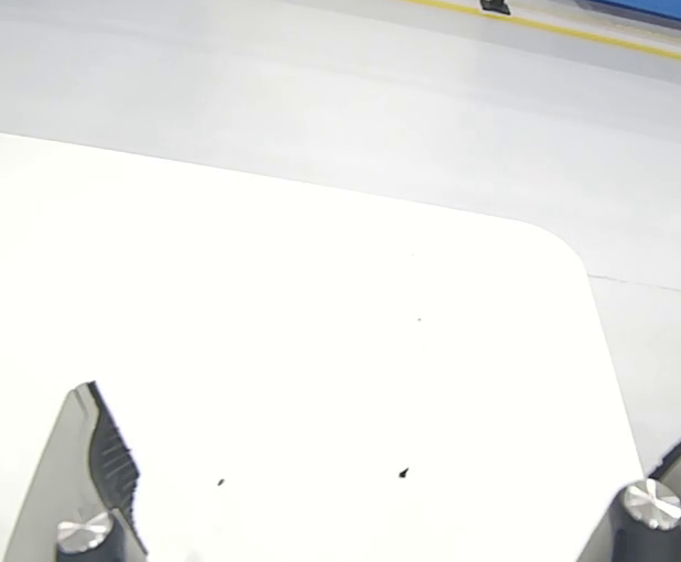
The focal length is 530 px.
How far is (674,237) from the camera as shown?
155.9 cm

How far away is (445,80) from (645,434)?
1492mm

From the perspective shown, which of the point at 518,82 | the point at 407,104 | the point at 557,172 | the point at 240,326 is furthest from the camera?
the point at 518,82

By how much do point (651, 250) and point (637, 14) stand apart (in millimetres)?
1748

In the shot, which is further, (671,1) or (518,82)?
(671,1)

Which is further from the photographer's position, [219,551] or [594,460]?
[594,460]

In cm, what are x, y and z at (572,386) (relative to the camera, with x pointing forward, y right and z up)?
(31.9, 14.3, -6.7)

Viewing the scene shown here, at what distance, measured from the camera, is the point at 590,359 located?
0.336m

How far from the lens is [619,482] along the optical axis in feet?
0.893

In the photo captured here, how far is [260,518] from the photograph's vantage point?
242mm

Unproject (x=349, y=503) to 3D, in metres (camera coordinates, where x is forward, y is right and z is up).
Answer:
(0.251, 0.001, -0.111)

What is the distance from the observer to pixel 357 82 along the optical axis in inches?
77.82

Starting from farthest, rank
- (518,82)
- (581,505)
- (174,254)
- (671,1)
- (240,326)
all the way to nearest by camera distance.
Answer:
(671,1) → (518,82) → (174,254) → (240,326) → (581,505)

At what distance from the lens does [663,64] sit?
2491 millimetres

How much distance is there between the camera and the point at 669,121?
2079mm

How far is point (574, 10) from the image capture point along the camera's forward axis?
2658mm

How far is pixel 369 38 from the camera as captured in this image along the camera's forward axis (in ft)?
7.373

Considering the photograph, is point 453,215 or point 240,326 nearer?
point 240,326

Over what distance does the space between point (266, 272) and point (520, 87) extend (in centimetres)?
203.3

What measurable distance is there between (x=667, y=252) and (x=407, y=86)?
1069 millimetres

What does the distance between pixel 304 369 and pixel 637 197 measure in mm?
1712

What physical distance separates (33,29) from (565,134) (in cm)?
190.4

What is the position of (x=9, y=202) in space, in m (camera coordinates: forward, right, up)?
(0.383, -0.230, 0.052)
